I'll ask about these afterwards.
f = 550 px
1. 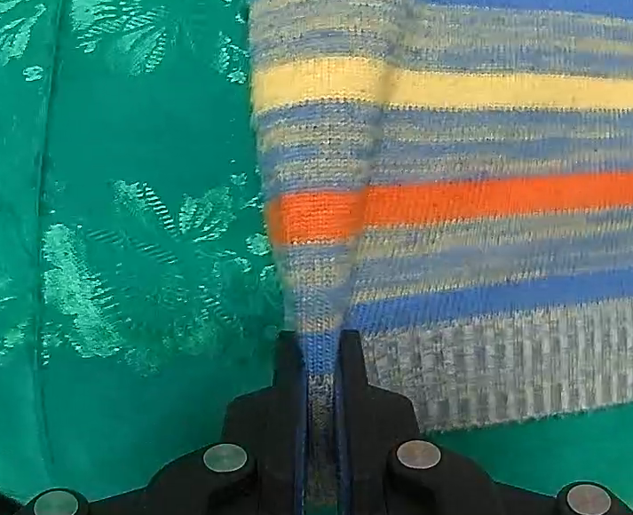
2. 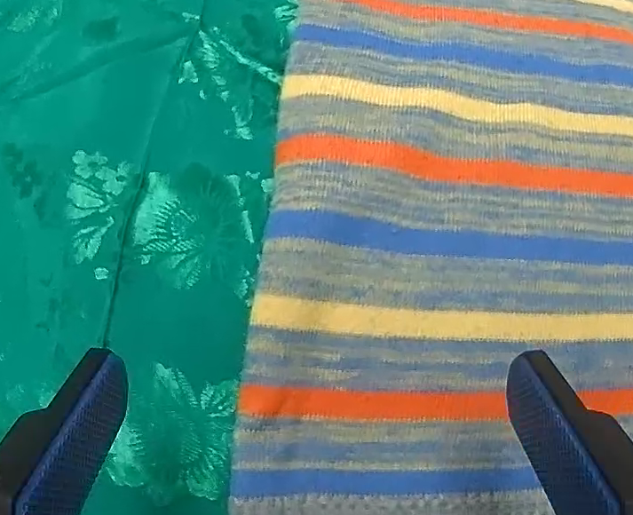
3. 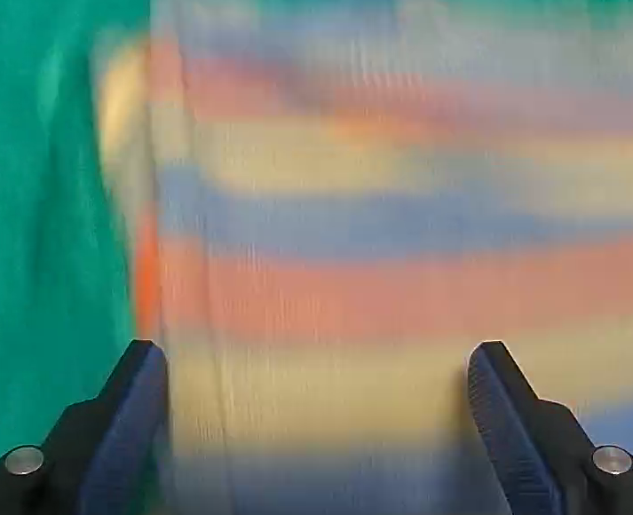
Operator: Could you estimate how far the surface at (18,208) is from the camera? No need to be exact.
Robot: 7 inches from the camera.
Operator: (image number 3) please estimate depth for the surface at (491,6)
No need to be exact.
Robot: I'd say 10 inches.
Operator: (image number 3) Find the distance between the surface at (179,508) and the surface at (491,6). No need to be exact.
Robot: The distance is about 10 inches.
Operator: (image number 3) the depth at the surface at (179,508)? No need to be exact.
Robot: 5 inches.
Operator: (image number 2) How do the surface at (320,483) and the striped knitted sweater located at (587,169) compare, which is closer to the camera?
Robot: That would be the surface at (320,483).
